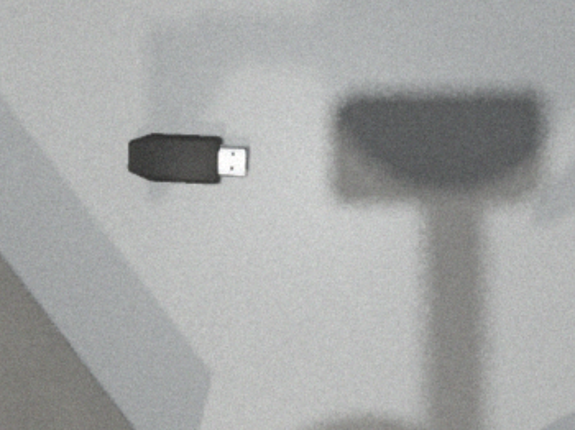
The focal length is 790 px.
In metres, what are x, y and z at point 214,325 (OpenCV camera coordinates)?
(-0.020, 0.030, 0.210)

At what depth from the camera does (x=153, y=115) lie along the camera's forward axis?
0.682 ft

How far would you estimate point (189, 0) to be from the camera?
8.08 inches

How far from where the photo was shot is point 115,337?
0.697ft

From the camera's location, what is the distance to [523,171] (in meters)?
0.200

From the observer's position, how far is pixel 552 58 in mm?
198

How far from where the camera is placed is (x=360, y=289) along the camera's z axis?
0.675 ft

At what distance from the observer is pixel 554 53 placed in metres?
0.198

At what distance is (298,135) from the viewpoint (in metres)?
0.205

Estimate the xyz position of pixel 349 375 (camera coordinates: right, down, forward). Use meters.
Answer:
(0.016, 0.043, 0.208)
